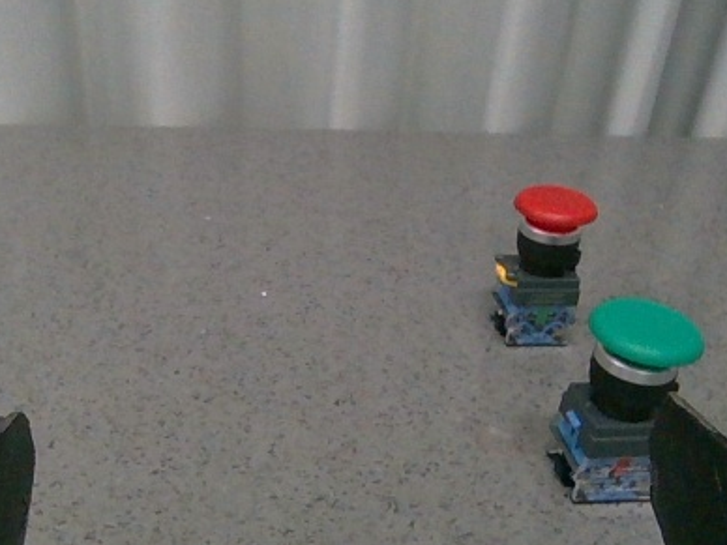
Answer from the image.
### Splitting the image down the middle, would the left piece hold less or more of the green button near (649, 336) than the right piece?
less

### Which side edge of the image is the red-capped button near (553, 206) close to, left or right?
right

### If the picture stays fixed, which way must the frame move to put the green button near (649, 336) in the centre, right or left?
right

